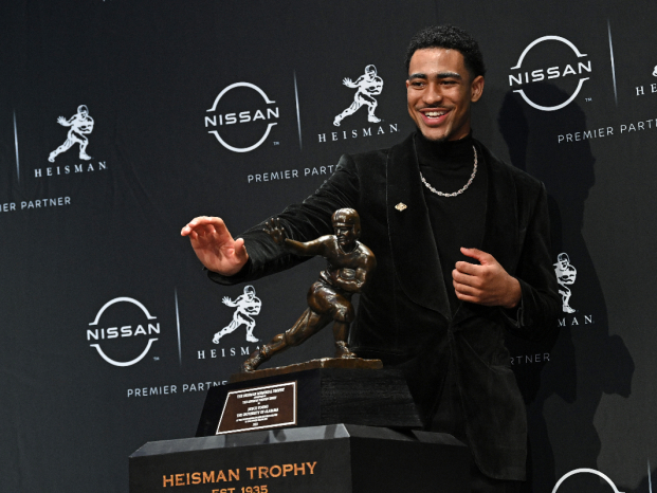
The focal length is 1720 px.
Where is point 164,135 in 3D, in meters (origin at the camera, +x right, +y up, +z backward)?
(-0.70, 0.47, -7.31)

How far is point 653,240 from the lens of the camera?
21.0ft

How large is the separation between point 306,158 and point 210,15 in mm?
822

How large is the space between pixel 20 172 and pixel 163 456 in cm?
361

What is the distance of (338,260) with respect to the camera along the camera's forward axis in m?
4.56

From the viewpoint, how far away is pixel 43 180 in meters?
7.45

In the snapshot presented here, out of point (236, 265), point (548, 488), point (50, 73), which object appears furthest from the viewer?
point (50, 73)

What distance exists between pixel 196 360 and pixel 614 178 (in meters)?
1.83

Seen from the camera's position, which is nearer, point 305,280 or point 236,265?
point 236,265

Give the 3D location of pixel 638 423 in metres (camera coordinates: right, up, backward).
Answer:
(1.13, -0.65, -6.25)

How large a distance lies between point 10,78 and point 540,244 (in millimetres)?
2890

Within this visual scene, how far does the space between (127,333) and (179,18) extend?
1.39 m

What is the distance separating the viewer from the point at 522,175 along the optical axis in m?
5.93

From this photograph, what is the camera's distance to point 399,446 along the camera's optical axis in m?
4.05

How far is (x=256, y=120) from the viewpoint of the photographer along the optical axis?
23.5ft

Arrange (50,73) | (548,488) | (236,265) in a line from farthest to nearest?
(50,73) → (548,488) → (236,265)

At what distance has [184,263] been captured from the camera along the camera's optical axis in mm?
7119

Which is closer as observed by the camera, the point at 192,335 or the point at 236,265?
the point at 236,265

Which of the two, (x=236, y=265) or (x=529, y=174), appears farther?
(x=529, y=174)

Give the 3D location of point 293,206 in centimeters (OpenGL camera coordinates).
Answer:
(-11, 12, -540)

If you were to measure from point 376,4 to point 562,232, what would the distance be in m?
1.27

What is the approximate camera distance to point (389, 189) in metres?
5.49

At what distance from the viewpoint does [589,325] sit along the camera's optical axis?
6478 mm
